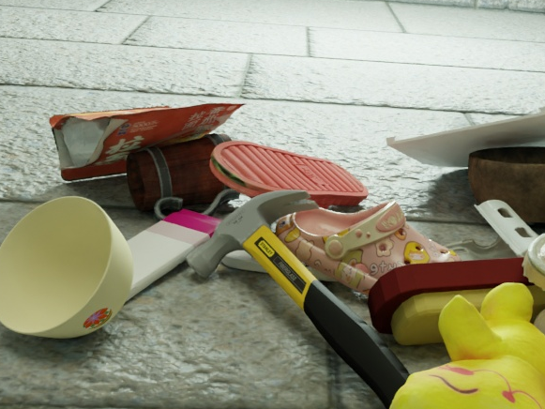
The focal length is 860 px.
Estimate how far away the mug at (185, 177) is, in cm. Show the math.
Endpoints: (127, 162), (231, 138)
Real span ≈ 12.1 cm
Span in pixels = √((231 - 127)² + (162 - 138)²) = 107 px
Depth = focal length · real span / span in pixels = 860 · 12.1 / 107 = 97.3 cm
